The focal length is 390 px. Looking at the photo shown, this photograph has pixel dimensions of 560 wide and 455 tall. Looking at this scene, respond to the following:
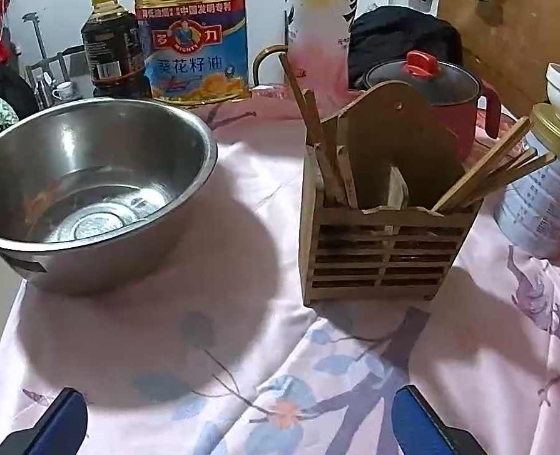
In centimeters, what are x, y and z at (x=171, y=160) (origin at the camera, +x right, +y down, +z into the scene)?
(-12.9, -8.3, 44.7)

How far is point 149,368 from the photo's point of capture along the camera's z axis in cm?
30.5

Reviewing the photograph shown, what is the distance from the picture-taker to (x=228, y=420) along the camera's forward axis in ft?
0.907

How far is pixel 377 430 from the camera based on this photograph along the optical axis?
276 mm

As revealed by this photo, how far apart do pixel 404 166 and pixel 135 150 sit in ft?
1.058

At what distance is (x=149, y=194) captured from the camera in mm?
462

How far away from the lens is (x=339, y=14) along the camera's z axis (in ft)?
1.618

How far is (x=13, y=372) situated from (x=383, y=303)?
0.370 m

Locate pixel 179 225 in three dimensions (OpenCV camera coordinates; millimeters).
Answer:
(-98, -3, 367)

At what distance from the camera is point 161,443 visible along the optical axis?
0.257 metres

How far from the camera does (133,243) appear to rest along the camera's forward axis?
0.304m

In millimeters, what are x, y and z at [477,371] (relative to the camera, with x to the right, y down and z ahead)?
(195, 130, 318)

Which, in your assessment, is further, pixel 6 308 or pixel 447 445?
pixel 6 308

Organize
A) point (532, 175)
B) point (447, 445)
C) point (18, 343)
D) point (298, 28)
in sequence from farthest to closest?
1. point (298, 28)
2. point (532, 175)
3. point (18, 343)
4. point (447, 445)

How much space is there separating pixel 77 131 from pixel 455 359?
505 mm

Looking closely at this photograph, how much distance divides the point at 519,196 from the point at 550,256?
3.74 inches

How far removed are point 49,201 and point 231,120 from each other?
297 millimetres

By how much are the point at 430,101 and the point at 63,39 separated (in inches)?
103.51

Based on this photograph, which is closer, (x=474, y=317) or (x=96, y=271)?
(x=96, y=271)

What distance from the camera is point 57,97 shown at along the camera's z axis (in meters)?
1.932

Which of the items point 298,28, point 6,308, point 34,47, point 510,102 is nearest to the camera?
point 298,28

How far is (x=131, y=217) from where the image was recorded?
438 mm

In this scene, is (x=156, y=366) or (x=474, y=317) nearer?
(x=156, y=366)
